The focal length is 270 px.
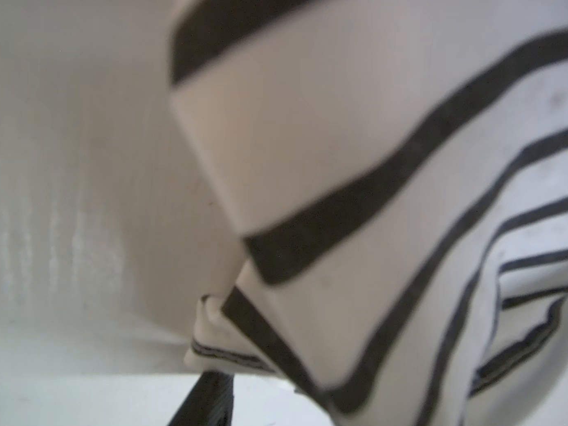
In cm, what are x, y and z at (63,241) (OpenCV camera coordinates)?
(-5.4, 0.7, 6.8)

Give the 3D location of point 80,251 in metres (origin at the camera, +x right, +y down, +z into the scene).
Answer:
(-0.052, 0.009, 0.070)

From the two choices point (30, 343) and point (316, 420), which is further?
point (316, 420)

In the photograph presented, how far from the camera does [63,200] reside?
6.4cm

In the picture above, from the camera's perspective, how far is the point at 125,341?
8.5 centimetres

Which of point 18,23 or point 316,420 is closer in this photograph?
point 18,23

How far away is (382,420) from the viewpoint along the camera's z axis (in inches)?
2.52

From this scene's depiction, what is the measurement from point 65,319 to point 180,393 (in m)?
0.046

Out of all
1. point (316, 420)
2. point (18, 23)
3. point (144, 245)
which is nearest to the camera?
point (18, 23)

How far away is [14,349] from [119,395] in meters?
0.033

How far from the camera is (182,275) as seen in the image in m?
0.080

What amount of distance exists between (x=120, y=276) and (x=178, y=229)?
0.020 meters

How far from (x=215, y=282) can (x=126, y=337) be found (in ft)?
0.104

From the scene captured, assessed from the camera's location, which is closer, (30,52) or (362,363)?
(30,52)

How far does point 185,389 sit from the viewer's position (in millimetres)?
98

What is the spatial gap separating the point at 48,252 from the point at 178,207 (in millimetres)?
33

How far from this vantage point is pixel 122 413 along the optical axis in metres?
0.097

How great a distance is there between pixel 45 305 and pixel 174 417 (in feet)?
0.147

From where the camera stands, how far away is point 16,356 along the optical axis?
0.258ft

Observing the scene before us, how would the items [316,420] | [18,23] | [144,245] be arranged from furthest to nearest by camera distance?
[316,420]
[144,245]
[18,23]

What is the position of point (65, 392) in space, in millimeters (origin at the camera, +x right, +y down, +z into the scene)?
(-69, 53, 88)

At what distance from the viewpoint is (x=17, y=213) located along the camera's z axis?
63 millimetres

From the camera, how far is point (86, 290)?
75 mm
